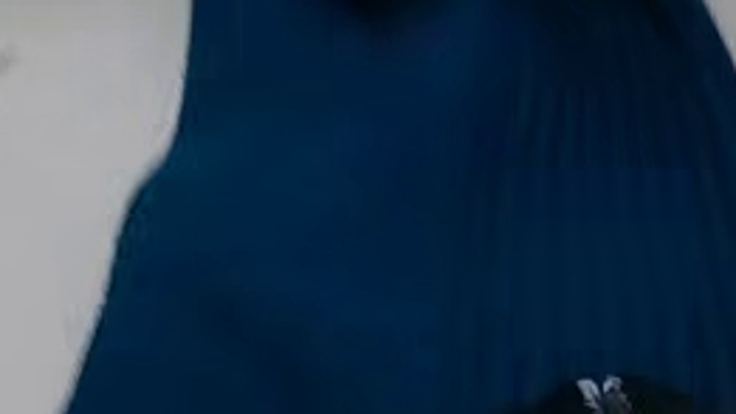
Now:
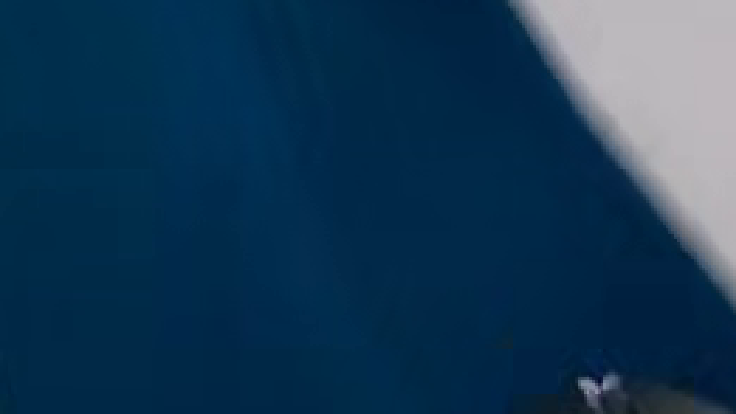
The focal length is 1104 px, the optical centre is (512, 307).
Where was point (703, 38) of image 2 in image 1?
out of view
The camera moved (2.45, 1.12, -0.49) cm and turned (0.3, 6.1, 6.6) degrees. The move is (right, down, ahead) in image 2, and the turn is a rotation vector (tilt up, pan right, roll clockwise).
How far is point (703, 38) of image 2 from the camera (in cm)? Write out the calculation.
Match in image 1: out of view, so can't triangulate
Depth by eye ≈ 15.0 cm
